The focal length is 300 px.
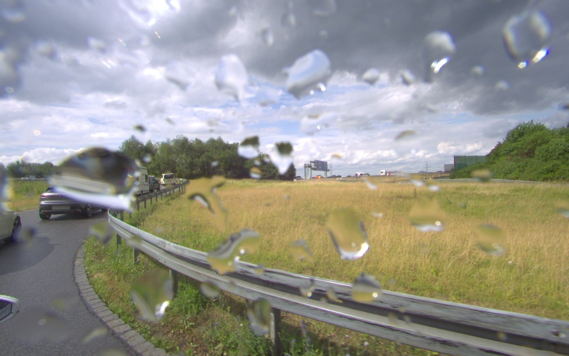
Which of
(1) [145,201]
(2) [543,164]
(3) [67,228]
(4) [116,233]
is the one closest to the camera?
(4) [116,233]

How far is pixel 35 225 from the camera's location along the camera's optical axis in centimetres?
1067

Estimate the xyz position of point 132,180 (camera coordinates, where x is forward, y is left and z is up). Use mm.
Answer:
(23743, 11960, -182)

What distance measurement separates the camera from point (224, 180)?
217 ft

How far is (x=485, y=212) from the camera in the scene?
1749 cm

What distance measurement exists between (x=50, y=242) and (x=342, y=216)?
38.0 feet

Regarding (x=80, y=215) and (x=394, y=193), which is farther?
(x=394, y=193)

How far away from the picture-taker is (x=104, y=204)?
1543cm

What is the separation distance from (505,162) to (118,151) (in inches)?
3448

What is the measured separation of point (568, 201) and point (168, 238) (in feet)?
84.0

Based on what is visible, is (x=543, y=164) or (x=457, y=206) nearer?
(x=457, y=206)

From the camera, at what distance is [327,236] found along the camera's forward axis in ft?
31.0

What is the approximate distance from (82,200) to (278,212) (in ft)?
28.2

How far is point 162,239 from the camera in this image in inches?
300

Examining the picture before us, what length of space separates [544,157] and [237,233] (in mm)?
60714

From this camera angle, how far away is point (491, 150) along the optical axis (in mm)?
70272

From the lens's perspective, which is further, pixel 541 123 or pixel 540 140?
pixel 541 123

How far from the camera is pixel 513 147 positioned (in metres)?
59.2

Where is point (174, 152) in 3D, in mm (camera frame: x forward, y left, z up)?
(78429, 28539, 6425)

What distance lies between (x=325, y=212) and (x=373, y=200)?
23.9 ft

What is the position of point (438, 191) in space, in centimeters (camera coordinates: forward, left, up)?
(2578, -1328, -113)

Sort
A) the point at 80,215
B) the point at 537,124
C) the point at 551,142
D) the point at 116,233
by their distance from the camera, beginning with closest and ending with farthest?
1. the point at 116,233
2. the point at 80,215
3. the point at 551,142
4. the point at 537,124

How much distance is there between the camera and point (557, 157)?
1845 inches
